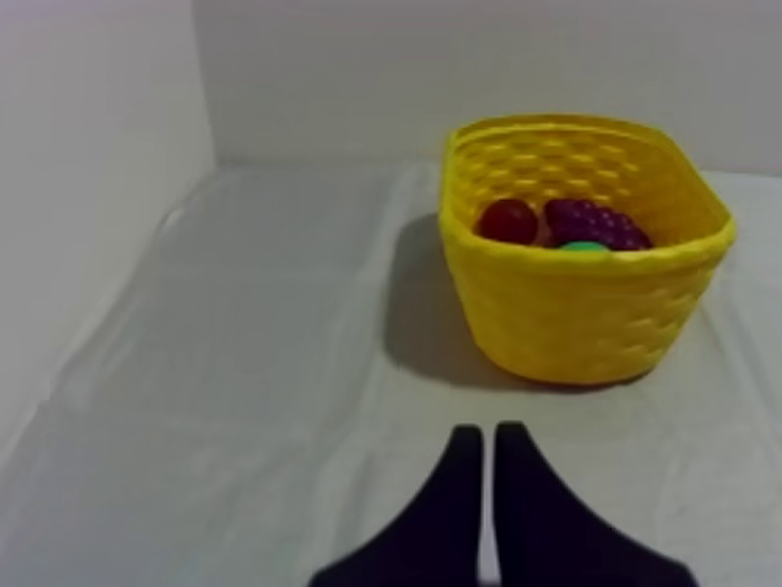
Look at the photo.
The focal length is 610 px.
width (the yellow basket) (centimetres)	16.9
